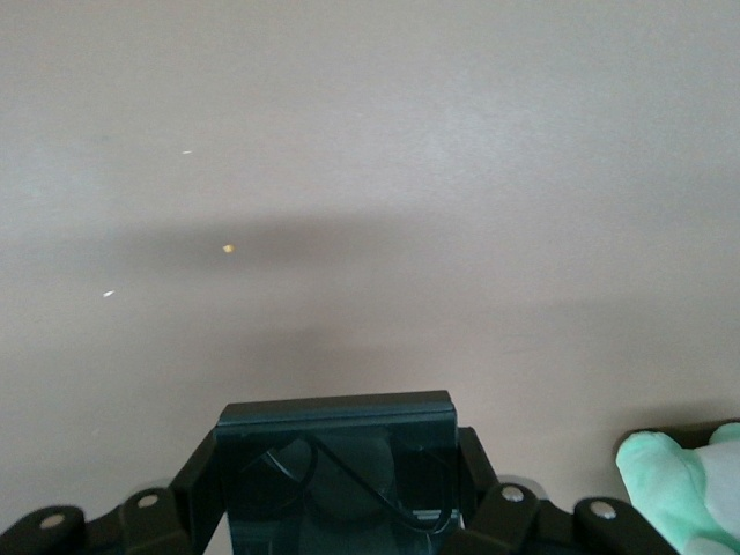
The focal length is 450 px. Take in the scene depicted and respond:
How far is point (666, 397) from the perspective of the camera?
28.9 cm

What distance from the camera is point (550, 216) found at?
26.7 centimetres

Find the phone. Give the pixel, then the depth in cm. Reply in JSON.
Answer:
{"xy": [338, 457], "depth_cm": 13.3}

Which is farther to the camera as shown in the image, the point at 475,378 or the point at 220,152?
the point at 475,378

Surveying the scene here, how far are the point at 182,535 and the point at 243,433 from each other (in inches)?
1.70

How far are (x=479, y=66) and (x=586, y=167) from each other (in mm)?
86

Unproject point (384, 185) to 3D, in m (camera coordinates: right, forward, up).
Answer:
(0.007, 0.264, 0.055)

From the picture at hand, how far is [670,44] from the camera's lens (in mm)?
247

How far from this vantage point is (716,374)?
0.286 metres

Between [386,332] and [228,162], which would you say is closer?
[228,162]

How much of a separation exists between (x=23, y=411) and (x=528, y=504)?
0.329 m

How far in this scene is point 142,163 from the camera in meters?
0.261

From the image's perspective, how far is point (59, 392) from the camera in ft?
0.951

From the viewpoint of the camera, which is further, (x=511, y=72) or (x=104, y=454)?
(x=104, y=454)

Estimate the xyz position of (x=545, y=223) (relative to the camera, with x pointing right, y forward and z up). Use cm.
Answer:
(10.3, 26.8, 3.3)

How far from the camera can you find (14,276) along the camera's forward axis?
275 millimetres

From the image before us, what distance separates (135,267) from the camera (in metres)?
0.274

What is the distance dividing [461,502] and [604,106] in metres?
0.230
